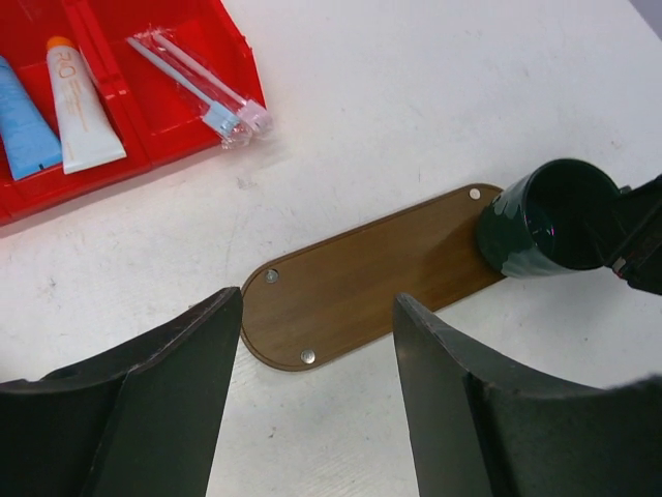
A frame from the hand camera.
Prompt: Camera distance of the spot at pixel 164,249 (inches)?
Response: roughly 14.9 in

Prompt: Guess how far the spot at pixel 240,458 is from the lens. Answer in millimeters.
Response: roughly 336 mm

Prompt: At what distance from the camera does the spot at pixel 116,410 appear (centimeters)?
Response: roughly 6.6 cm

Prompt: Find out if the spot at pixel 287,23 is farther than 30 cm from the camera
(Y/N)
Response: Y

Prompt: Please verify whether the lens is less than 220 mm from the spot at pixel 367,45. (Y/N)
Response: N

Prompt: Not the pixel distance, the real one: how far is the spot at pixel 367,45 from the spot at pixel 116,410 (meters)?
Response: roughly 0.508 m

